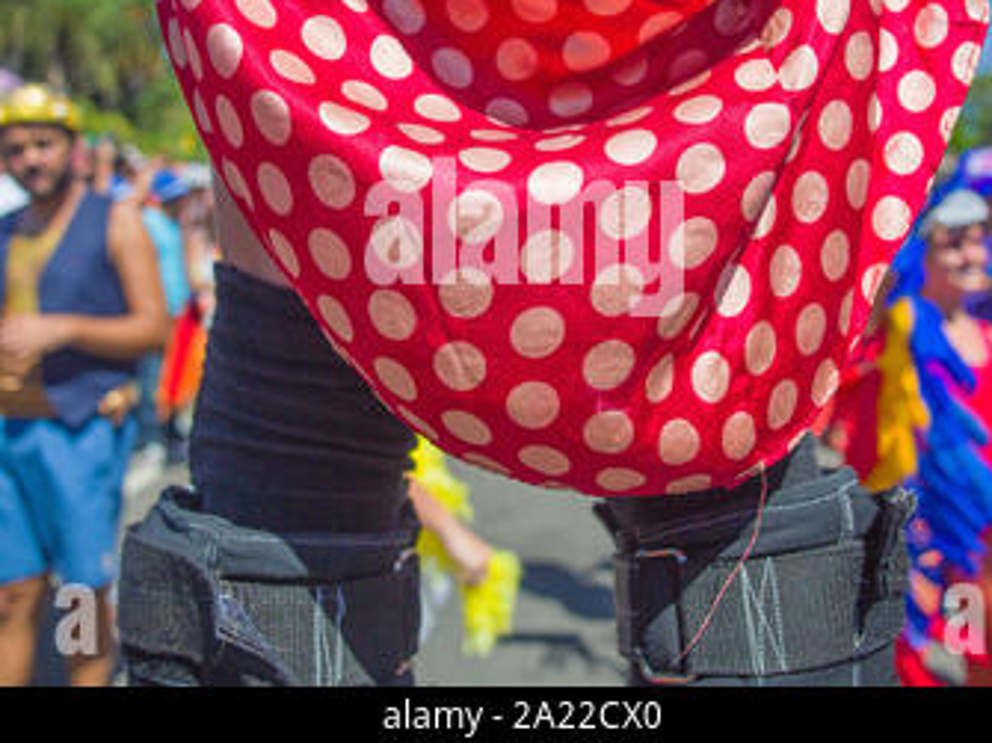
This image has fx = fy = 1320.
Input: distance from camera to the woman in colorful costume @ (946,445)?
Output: 319 cm
